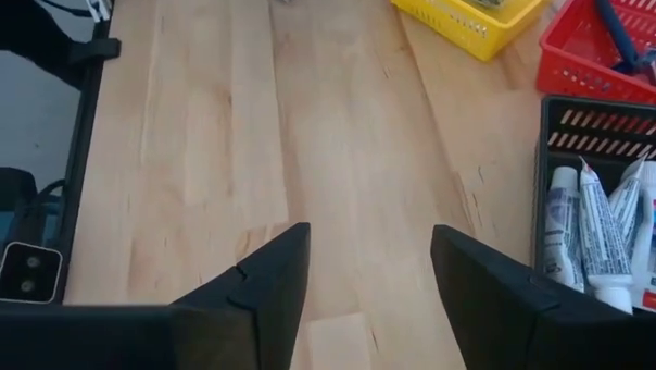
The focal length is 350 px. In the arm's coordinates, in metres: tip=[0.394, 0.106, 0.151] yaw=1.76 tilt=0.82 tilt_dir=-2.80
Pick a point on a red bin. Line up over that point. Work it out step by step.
Red bin: pixel (625, 59)
Where the gripper would land: (395, 298)
Error right in the image ≈ 0.200 m
Error up in the image ≈ 0.181 m
Image right, in the arm's axes = (cos(yaw), sin(yaw)) = (cos(1.76), sin(1.76)) = (-0.188, 0.982)
Image up, in the arm's axes = (-sin(yaw), cos(yaw)) = (-0.982, -0.188)
Move = error right × image right + error up × image up = 0.200 × (-0.188, 0.982) + 0.181 × (-0.982, -0.188) = (-0.215, 0.162) m
New position = tip + move = (0.394, 0.106) + (-0.215, 0.162) = (0.179, 0.268) m
Length of the move = √((-0.215)² + 0.162²) = 0.269 m
Lined up to begin with (within 0.02 m)? 0.269 ≥ 0.02, so no
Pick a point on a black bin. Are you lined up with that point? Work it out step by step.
Black bin: pixel (565, 121)
Where the gripper would land: (395, 298)
Error right in the image ≈ 0.129 m
Error up in the image ≈ 0.113 m
Image right, in the arm's axes = (cos(yaw), sin(yaw)) = (cos(1.76), sin(1.76)) = (-0.188, 0.982)
Image up, in the arm's axes = (-sin(yaw), cos(yaw)) = (-0.982, -0.188)
Move = error right × image right + error up × image up = 0.129 × (-0.188, 0.982) + 0.113 × (-0.982, -0.188) = (-0.135, 0.105) m
New position = tip + move = (0.394, 0.106) + (-0.135, 0.105) = (0.259, 0.211) m
Length of the move = √((-0.135)² + 0.105²) = 0.171 m
Lined up (within 0.02 m)? 0.171 ≥ 0.02, so no
